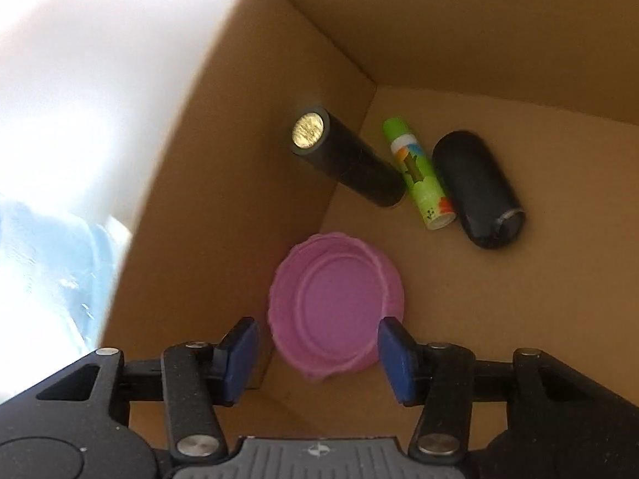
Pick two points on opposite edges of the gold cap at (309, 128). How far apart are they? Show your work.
Physical size ≈ 1.5 cm
Edges: (294, 144), (321, 117)
Size in the image = √((321 − 294)² + (144 − 117)²) = 38 px
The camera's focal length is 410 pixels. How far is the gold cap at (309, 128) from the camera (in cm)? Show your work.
Distance = focal length × physical size / size in the image = 410 × 1.5 / 38 = 16.2 cm
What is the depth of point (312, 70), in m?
0.201
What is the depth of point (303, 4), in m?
0.178
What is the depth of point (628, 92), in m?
0.128
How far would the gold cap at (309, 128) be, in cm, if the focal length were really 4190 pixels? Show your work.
Distance = focal length × physical size / size in the image = 4190 × 1.5 / 38 = 165.4 cm
